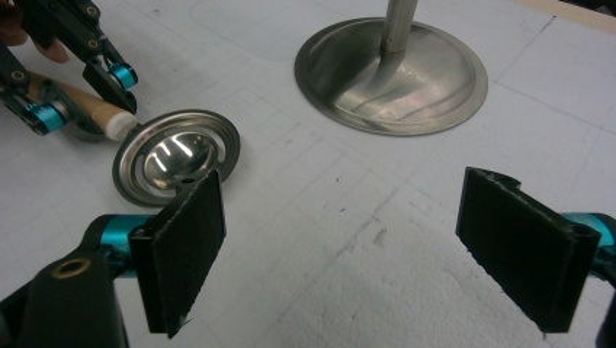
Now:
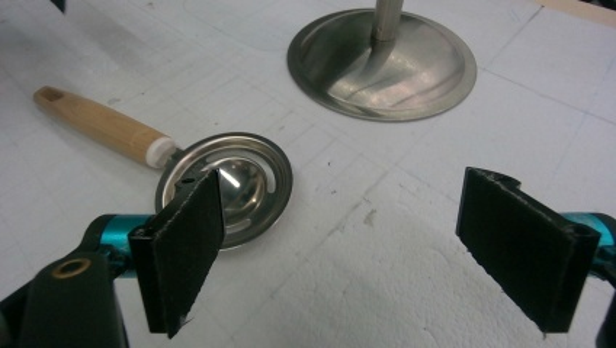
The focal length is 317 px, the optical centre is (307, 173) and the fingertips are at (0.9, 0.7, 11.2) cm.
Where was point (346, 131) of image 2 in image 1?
[355, 145]
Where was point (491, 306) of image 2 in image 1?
[507, 334]
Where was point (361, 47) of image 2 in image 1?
[369, 57]
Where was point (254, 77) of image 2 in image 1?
[261, 88]
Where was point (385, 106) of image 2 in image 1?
[395, 120]
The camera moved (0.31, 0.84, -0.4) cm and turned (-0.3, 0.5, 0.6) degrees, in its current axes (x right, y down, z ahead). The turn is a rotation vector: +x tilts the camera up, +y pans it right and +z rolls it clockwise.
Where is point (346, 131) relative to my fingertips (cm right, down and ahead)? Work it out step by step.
In image 1: (355, 145)
Lens distortion: small
With the camera's turn undone = (355, 145) rotated by (0.3, -0.5, -0.6) degrees = (352, 143)
Disparity in y = 143 - 131 = 12 px
Pixels from centre = 143 - 173 = -30 px
Depth = (focal length * move down - pixels from centre * move ahead) / disparity = (317 * 0.84 - (-30) * (-0.4)) / 12 = (266.28 - 12) / 12 = 254.28 / 12 = 21.2 cm
Right of the camera = (x - centre x) * depth / focal length = (346 - 307) * 21.2 / 317 = 2.6 cm
Down from the camera = (y - centre y) * depth / focal length = (131 - 173) * 21.2 / 317 = -2.8 cm
Offset = (right, down, depth) - fingertips = (2.6, -2.8, 21.2) - (0.9, 0.7, 11.2) = (1.7, -3.5, 10.0) cm
Would the fingertips close on that exact spot? no
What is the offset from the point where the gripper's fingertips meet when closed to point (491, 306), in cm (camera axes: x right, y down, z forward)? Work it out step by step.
In image 1: (507, 334)
Lens distortion: small
With the camera's turn undone = (507, 334) rotated by (0.3, -0.5, -0.6) degrees = (504, 329)
Disparity in y = 329 - 306 = 23 px
Pixels from centre = 329 - 173 = 156 px
Depth = (focal length * move down - pixels from centre * move ahead) / disparity = (317 * 0.84 - 156 * (-0.4)) / 23 = (266.28 - (-62.4)) / 23 = 328.68 / 23 = 14.3 cm
Right of the camera = (x - centre x) * depth / focal length = (491 - 307) * 14.3 / 317 = 8.3 cm
Down from the camera = (y - centre y) * depth / focal length = (306 - 173) * 14.3 / 317 = 6.0 cm
Offset = (right, down, depth) - fingertips = (8.3, 6.0, 14.3) - (0.9, 0.7, 11.2) = (7.4, 5.3, 3.1) cm
Would the fingertips close on that exact spot? no
